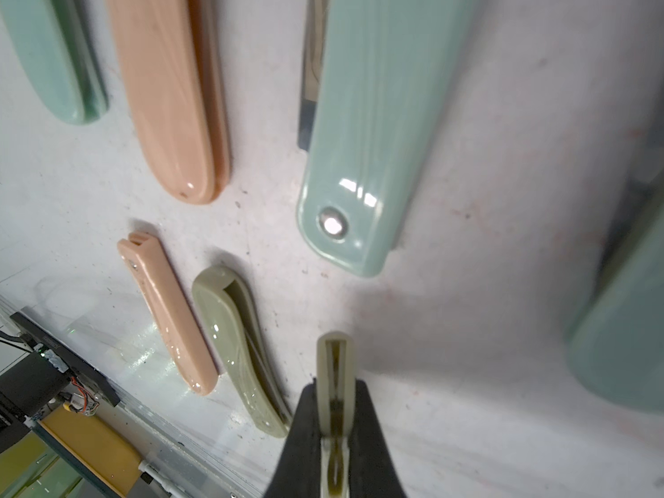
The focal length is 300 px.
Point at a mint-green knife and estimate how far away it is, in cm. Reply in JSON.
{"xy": [400, 15], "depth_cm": 3.9}
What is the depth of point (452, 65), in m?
0.043
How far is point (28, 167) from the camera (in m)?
0.145
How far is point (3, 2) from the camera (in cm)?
7.5
